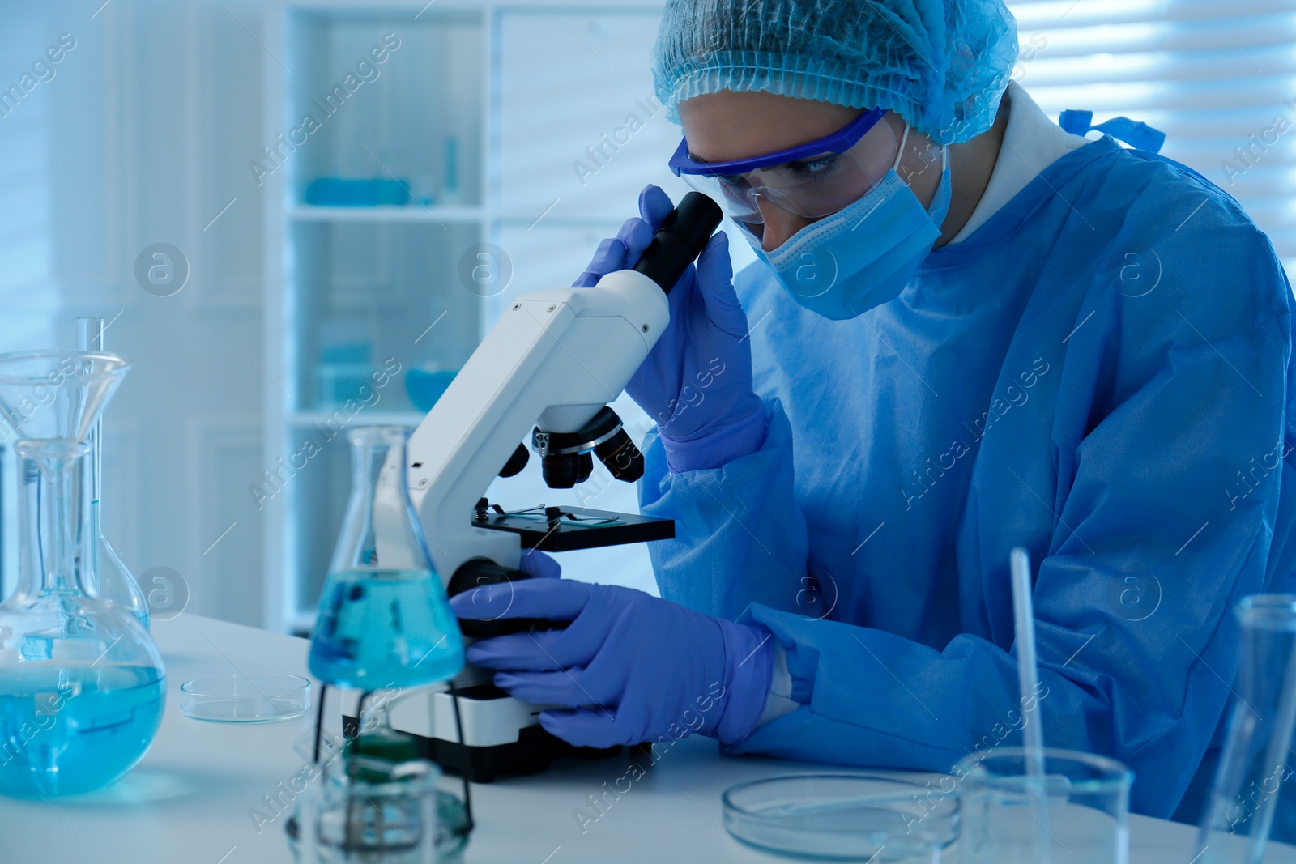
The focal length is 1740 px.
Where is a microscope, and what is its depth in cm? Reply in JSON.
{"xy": [564, 430], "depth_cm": 94.4}
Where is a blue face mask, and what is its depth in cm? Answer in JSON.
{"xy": [859, 248], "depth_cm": 108.7}
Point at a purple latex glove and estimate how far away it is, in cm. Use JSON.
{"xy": [621, 662], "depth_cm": 89.3}
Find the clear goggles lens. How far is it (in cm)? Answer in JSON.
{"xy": [805, 181], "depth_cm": 105.8}
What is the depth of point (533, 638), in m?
0.883
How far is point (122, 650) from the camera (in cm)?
82.7
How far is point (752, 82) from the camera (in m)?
1.037
